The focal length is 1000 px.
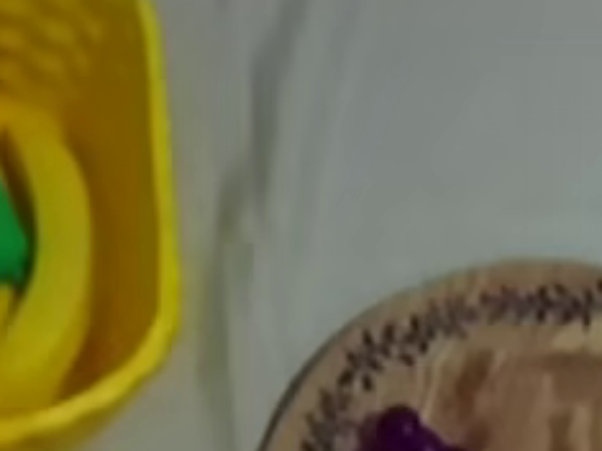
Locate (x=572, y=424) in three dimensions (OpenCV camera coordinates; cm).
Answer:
(13.8, 10.2, 48.8)

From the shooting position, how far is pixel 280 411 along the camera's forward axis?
474mm

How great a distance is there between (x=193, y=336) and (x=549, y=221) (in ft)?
0.717

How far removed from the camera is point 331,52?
0.596 m

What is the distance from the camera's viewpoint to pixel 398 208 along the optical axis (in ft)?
1.801

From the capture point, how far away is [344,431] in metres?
0.473

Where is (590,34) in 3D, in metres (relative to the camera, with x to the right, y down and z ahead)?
(0.190, -0.127, 0.630)

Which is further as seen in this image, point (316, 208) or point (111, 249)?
point (316, 208)

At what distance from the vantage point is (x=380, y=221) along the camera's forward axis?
1.781 ft

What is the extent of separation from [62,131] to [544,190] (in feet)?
0.914

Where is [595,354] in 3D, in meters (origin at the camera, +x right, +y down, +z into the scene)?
(0.156, 0.069, 0.508)

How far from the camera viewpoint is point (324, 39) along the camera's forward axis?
1.964ft

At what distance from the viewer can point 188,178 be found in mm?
527

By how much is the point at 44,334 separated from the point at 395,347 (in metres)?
0.178

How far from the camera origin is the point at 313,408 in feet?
1.564

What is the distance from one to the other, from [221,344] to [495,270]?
156mm

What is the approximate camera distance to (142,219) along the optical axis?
415 mm

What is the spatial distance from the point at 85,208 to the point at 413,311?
0.575 feet

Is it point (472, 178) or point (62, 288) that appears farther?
point (472, 178)

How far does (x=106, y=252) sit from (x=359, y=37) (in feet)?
0.775
